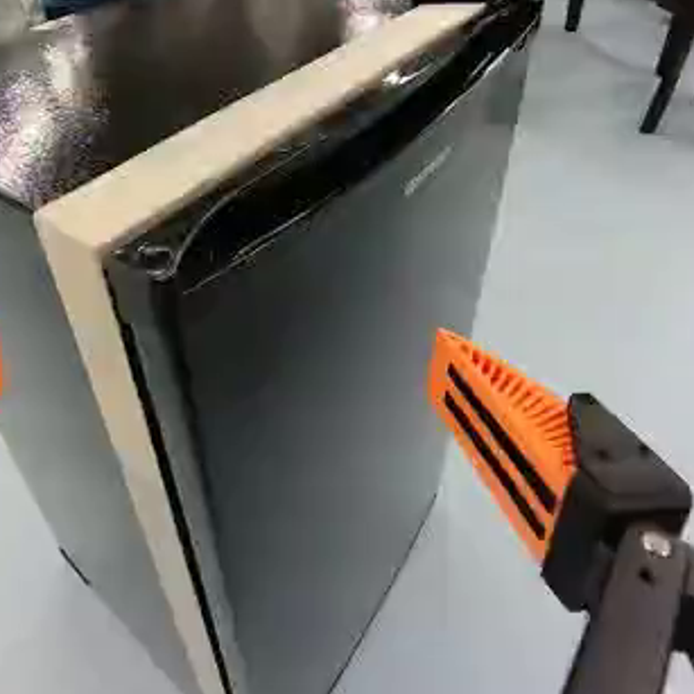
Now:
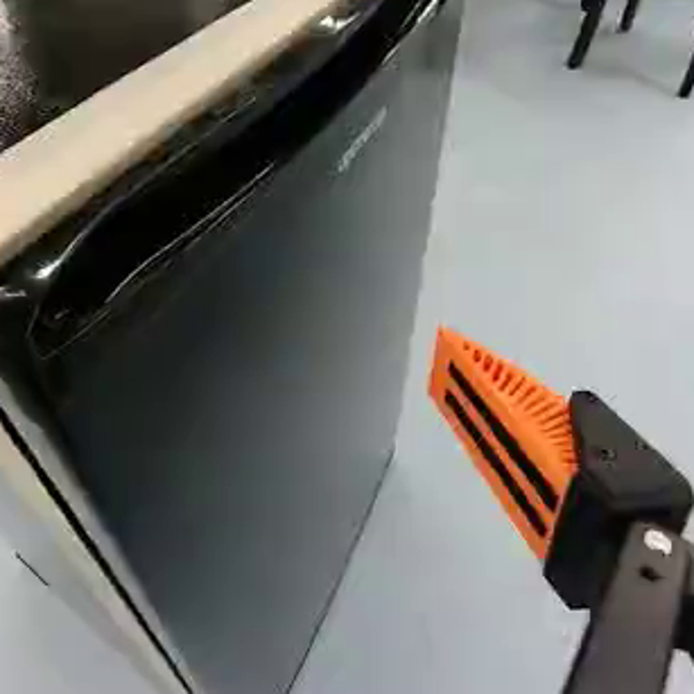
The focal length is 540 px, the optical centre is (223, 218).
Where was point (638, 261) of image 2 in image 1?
out of view
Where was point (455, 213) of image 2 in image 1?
[512, 267]
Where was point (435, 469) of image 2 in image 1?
[476, 518]
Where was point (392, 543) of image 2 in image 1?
[427, 587]
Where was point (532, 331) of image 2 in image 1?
[587, 391]
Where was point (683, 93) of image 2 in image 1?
out of view
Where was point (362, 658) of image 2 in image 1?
out of view
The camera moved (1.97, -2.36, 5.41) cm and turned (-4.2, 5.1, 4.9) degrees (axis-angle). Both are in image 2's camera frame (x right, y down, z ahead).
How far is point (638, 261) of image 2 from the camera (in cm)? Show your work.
Match in image 1: out of view, so can't triangulate
Depth by eye ≈ 116.2 cm
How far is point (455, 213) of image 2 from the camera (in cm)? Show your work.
Match in image 1: (512, 267)
Lens distortion: small
With the camera's turn undone = (512, 267) rotated by (4.2, -5.1, -4.9) degrees = (454, 204)
Disparity in y = 204 − 213 = -9 px, too small to triangulate
Depth by eye ≈ 134.6 cm
